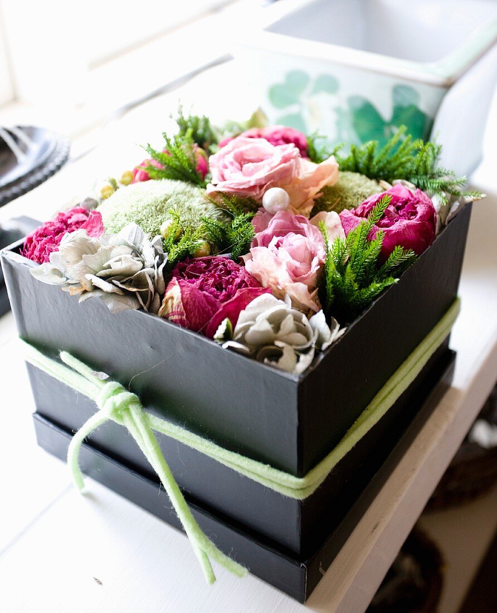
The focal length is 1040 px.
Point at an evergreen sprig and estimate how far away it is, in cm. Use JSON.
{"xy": [406, 165], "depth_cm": 47.1}
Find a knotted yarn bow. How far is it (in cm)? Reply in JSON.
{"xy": [142, 436], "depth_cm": 40.8}
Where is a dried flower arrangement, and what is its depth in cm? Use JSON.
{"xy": [252, 233], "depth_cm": 41.7}
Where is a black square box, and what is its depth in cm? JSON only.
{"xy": [227, 531], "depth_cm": 41.7}
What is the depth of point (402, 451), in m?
0.470
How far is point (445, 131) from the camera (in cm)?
54.6
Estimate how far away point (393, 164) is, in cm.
47.2
